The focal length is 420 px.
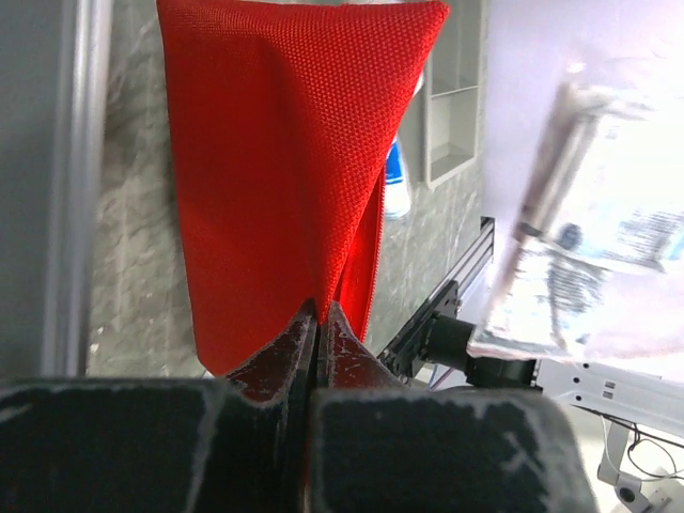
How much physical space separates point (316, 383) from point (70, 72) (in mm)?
74

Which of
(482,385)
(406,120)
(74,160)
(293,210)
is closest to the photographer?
(74,160)

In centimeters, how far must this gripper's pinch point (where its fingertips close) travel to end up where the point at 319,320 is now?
2.9

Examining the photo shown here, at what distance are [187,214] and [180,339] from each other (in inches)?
3.58

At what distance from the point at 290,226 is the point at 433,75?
34.6 cm

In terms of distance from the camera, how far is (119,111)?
192mm

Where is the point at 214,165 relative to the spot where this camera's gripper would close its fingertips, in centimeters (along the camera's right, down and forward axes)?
(-5.0, -5.5, 1.1)

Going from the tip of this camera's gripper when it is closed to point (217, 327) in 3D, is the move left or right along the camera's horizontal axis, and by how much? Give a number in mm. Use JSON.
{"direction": "left", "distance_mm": 63}

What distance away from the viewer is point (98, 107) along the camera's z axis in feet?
0.250

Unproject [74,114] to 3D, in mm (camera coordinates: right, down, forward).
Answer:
(-47, -26, 74)

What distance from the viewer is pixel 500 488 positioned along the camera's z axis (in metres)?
0.030

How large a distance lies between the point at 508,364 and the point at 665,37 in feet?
1.466

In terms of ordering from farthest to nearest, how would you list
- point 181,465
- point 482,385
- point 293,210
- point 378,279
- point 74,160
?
point 482,385 > point 378,279 > point 293,210 > point 74,160 > point 181,465

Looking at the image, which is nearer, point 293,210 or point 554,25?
point 293,210

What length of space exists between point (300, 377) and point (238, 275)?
0.106 meters

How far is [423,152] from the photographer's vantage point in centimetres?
39.8

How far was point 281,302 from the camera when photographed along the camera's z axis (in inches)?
6.50

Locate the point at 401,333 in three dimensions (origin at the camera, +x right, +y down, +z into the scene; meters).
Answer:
(0.072, 0.089, 0.501)

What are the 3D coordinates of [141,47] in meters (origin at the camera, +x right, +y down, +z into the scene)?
(-0.094, -0.100, 0.195)

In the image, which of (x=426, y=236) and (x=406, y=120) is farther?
(x=426, y=236)

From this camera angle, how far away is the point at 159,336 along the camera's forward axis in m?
0.232

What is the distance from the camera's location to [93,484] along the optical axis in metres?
0.030

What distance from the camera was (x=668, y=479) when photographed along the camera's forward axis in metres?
0.730

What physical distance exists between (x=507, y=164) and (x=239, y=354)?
0.616m

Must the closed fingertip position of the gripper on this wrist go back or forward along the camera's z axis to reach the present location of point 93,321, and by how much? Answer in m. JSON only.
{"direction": "forward", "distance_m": 0.051}

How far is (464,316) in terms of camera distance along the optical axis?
707mm

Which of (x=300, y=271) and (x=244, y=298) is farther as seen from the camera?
(x=244, y=298)
